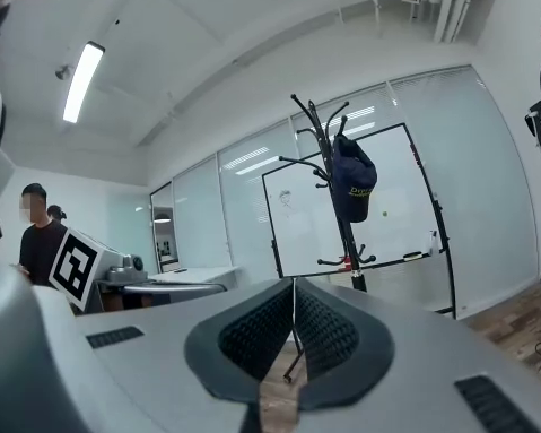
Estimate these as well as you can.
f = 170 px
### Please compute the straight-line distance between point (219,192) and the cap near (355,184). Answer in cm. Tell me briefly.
Roughly 190 cm.

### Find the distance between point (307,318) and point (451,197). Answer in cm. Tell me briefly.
Looks like 167 cm.

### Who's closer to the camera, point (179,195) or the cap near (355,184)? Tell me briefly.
The cap near (355,184), I think.

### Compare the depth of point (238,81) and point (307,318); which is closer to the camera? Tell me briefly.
That would be point (307,318).

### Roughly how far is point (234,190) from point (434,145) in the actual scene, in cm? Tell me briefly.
roughly 208 cm

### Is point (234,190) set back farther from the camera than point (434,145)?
yes

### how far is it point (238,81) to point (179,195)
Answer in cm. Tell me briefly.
roughly 188 cm

